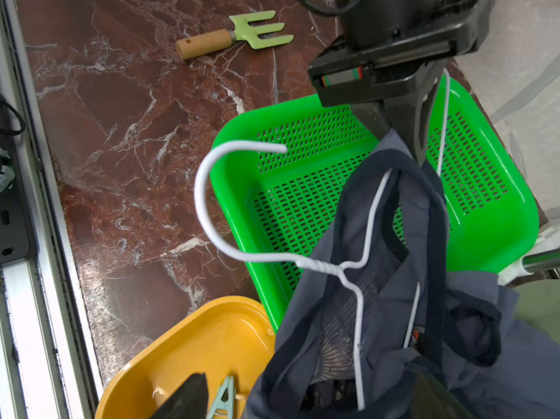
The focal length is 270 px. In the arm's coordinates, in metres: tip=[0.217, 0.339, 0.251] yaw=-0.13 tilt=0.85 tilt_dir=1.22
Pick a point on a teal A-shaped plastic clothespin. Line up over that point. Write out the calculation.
Teal A-shaped plastic clothespin: at (223, 400)
Where the gripper would land: (270, 359)
Error right in the picture ≈ -0.035 m
Error up in the picture ≈ -0.044 m
Picture right, in the arm's axes = (cos(yaw), sin(yaw)) = (cos(-0.13), sin(-0.13)) = (0.992, -0.130)
Picture up, in the arm's axes = (-sin(yaw), cos(yaw)) = (0.130, 0.992)
Move = error right · picture right + error up · picture up = -0.035 · (0.992, -0.130) + (-0.044) · (0.130, 0.992) = (-0.040, -0.039) m
Goal = tip + move = (0.217, 0.339) + (-0.040, -0.039) = (0.177, 0.300) m
Distance to move = √((-0.040)² + (-0.039)²) = 0.056 m
Lined up to begin with (within 0.02 m)? 0.056 ≥ 0.02, so no
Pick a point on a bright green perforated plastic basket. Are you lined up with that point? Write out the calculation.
Bright green perforated plastic basket: at (518, 221)
Where the gripper would land: (270, 359)
Error right in the picture ≈ 0.322 m
Error up in the picture ≈ 0.154 m
Picture right, in the arm's axes = (cos(yaw), sin(yaw)) = (cos(-0.13), sin(-0.13)) = (0.992, -0.130)
Picture up, in the arm's axes = (-sin(yaw), cos(yaw)) = (0.130, 0.992)
Move = error right · picture right + error up · picture up = 0.322 · (0.992, -0.130) + 0.154 · (0.130, 0.992) = (0.339, 0.111) m
Goal = tip + move = (0.217, 0.339) + (0.339, 0.111) = (0.556, 0.450) m
Distance to move = √(0.339² + 0.111²) = 0.357 m
Lined up (within 0.02 m)? 0.357 ≥ 0.02, so no
